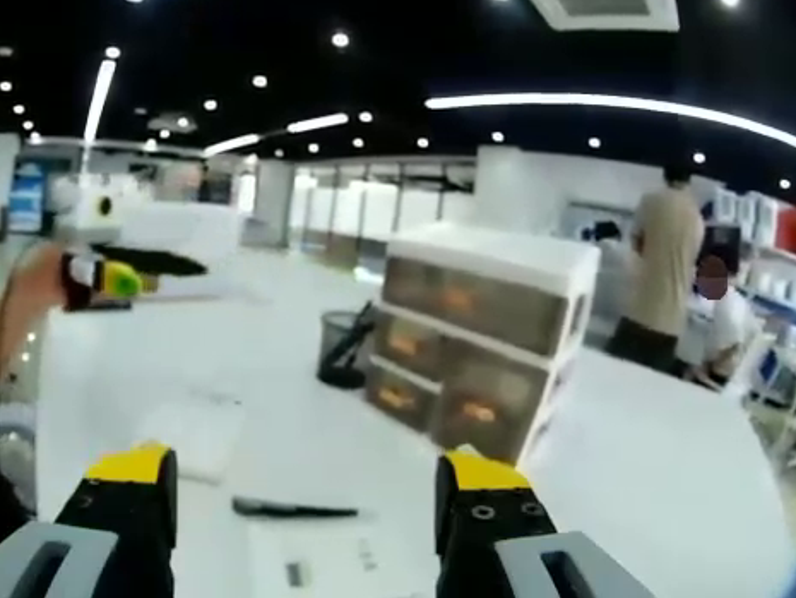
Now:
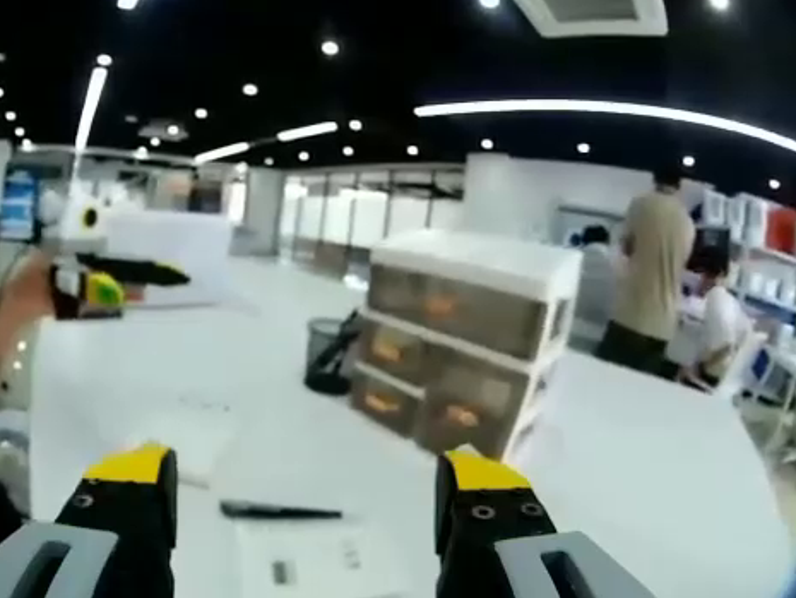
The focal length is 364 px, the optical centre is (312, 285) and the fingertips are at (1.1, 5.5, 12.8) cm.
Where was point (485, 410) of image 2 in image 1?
[503, 406]
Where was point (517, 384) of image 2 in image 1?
[536, 381]
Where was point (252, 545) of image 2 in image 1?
[265, 545]
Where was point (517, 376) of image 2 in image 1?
[536, 372]
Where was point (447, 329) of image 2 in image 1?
[465, 323]
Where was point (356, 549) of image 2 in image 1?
[372, 549]
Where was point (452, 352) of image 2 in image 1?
[470, 346]
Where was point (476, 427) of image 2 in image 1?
[493, 423]
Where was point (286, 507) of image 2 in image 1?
[300, 505]
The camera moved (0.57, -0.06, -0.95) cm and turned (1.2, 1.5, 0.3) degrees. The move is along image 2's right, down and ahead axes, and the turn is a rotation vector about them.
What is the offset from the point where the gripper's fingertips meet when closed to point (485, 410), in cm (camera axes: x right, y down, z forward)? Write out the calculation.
Match in image 1: (503, 406)
Lens distortion: too large to triangulate
Estimated depth ≈ 31.5 cm
Right of the camera ≈ 17.1 cm
Down from the camera ≈ 12.3 cm
Offset = (right, down, depth) − fingertips = (17.1, 12.3, 31.5) − (1.1, 5.5, 12.8) = (16.0, 6.8, 18.7) cm
If I closed now, would that point be between the fingertips? no
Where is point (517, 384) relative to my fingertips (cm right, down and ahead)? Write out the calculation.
Match in image 1: (536, 381)
Lens distortion: too large to triangulate
Estimated depth ≈ 29.0 cm
Right of the camera ≈ 19.1 cm
Down from the camera ≈ 9.1 cm
Offset = (right, down, depth) − fingertips = (19.1, 9.1, 29.0) − (1.1, 5.5, 12.8) = (18.0, 3.6, 16.2) cm
If I closed now, would that point be between the fingertips? no
